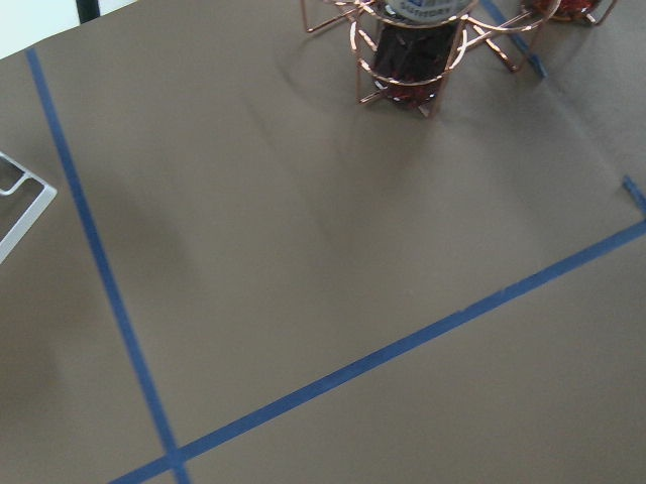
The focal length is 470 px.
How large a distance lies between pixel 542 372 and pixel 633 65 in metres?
0.274

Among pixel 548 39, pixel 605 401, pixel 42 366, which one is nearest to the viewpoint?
pixel 605 401

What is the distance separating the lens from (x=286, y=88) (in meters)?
0.409

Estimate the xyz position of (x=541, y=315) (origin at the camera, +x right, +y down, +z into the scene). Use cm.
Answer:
(15.8, 5.1, 34.1)

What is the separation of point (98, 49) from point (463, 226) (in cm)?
36.6

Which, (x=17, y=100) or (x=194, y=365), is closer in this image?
(x=194, y=365)

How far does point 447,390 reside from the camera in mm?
330

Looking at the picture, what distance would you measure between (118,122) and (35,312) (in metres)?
0.172

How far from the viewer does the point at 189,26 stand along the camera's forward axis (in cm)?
43.5

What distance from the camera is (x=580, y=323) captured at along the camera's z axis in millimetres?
337

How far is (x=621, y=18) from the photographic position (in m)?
0.410

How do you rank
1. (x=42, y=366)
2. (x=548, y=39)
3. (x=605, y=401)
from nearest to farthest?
(x=605, y=401)
(x=42, y=366)
(x=548, y=39)

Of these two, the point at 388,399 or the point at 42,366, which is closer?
the point at 388,399

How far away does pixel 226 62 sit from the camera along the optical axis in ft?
1.383

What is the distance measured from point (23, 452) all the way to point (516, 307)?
37.2cm

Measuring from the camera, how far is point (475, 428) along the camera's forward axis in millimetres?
322

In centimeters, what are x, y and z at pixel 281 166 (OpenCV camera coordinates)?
(-3.5, -6.4, 38.8)

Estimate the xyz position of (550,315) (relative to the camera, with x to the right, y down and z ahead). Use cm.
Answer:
(16.5, 5.1, 34.0)

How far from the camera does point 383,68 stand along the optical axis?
1.227 ft

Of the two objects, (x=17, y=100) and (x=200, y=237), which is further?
(x=17, y=100)

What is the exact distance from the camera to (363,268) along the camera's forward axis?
359 mm

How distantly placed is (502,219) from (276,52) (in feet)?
0.798

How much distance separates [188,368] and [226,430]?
52mm
